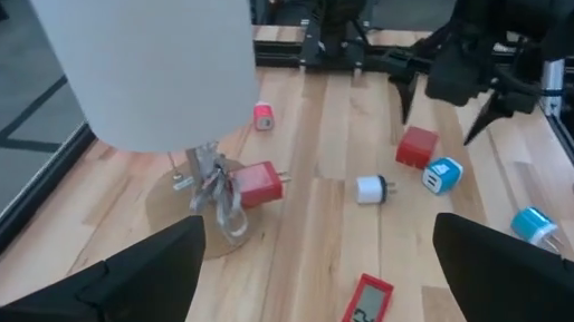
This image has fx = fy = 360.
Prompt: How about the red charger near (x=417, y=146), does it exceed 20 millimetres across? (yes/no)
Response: yes

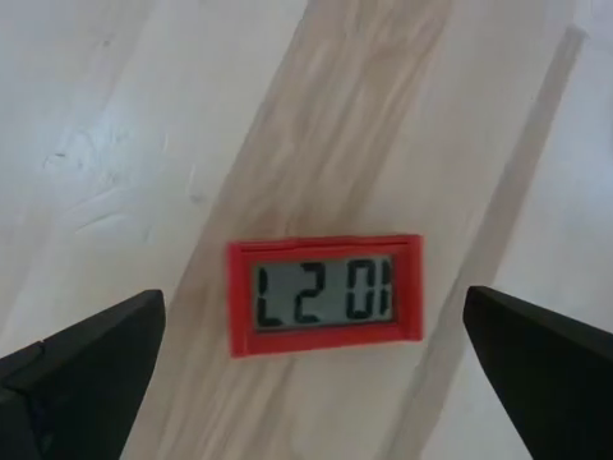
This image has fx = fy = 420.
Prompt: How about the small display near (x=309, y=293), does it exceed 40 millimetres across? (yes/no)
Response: no

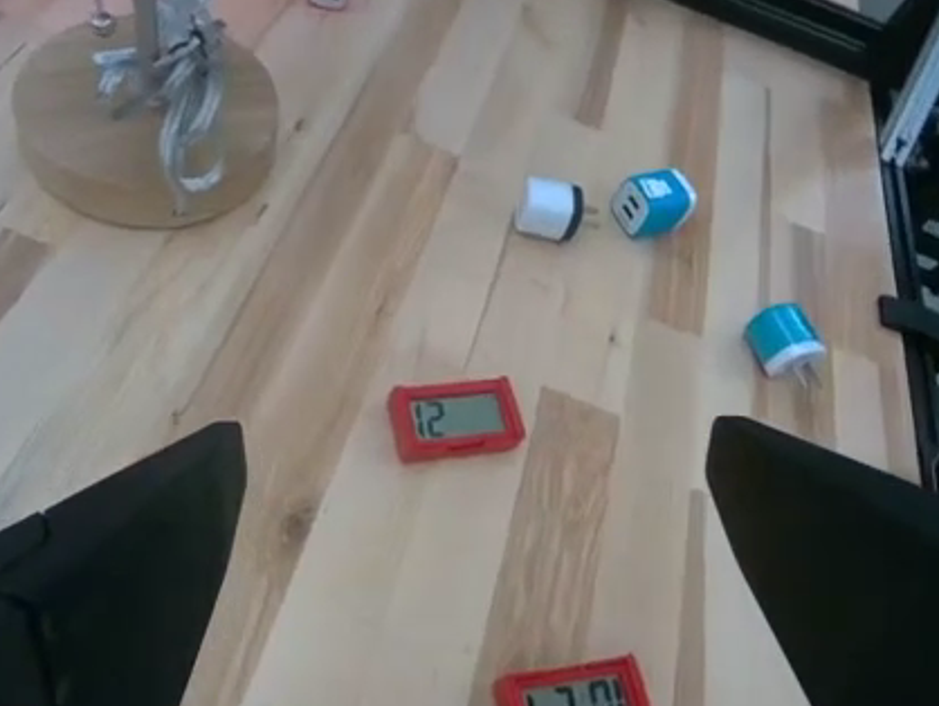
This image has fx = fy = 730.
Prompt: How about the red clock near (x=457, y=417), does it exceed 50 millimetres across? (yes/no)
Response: no

